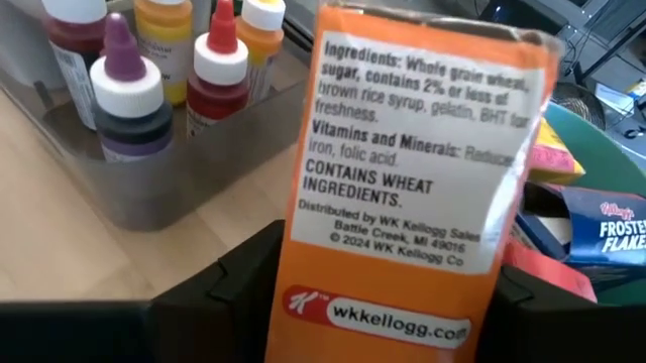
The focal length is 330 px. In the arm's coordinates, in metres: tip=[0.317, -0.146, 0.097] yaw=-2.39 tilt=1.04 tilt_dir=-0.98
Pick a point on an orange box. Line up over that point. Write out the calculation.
Orange box: at (427, 96)
Where the gripper would land: (352, 235)
Gap right in the image ~ -0.008 m (as if seen from straight overhead; perspective puts the point's pixel right of the landing spot)
Gap up in the image ~ -0.005 m (as if seen from straight overhead; perspective puts the point's pixel above the landing spot)
Image right, in the arm's axes = (cos(yaw), sin(yaw)) = (cos(-2.39), sin(-2.39)) = (-0.731, -0.683)
Image up, in the arm's axes = (-sin(yaw), cos(yaw)) = (0.683, -0.731)
Move = gap right * image right + gap up * image up = -0.008 * (-0.731, -0.683) + (-0.005) * (0.683, -0.731) = (0.002, 0.009) m
New position = tip + move = (0.317, -0.146) + (0.002, 0.009) = (0.319, -0.137) m
Length of the move = sqrt(0.002**2 + 0.009**2) = 0.009 m
Already lined up (within 0.02 m)? 0.009 < 0.02, so yes
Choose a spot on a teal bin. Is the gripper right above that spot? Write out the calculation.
Teal bin: at (613, 174)
Where the gripper would land: (352, 235)
Gap right in the image ~ 0.163 m
Gap up in the image ~ 0.064 m
Image right, in the arm's axes = (cos(yaw), sin(yaw)) = (cos(-2.39), sin(-2.39)) = (-0.731, -0.683)
Image up, in the arm's axes = (-sin(yaw), cos(yaw)) = (0.683, -0.731)
Move = gap right * image right + gap up * image up = 0.163 * (-0.731, -0.683) + 0.064 * (0.683, -0.731) = (-0.075, -0.158) m
New position = tip + move = (0.317, -0.146) + (-0.075, -0.158) = (0.242, -0.304) m
Length of the move = sqrt((-0.075)**2 + (-0.158)**2) = 0.175 m
Lined up (within 0.02 m)? 0.175 >= 0.02, so no
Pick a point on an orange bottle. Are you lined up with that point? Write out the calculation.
Orange bottle: at (260, 34)
Where the gripper would land: (352, 235)
Gap right in the image ~ -0.046 m
Gap up in the image ~ 0.155 m
Image right, in the arm's axes = (cos(yaw), sin(yaw)) = (cos(-2.39), sin(-2.39)) = (-0.731, -0.683)
Image up, in the arm's axes = (-sin(yaw), cos(yaw)) = (0.683, -0.731)
Move = gap right * image right + gap up * image up = -0.046 * (-0.731, -0.683) + 0.155 * (0.683, -0.731) = (0.139, -0.082) m
New position = tip + move = (0.317, -0.146) + (0.139, -0.082) = (0.456, -0.228) m
Length of the move = sqrt(0.139**2 + (-0.082)**2) = 0.161 m
Lined up (within 0.02 m)? 0.161 >= 0.02, so no
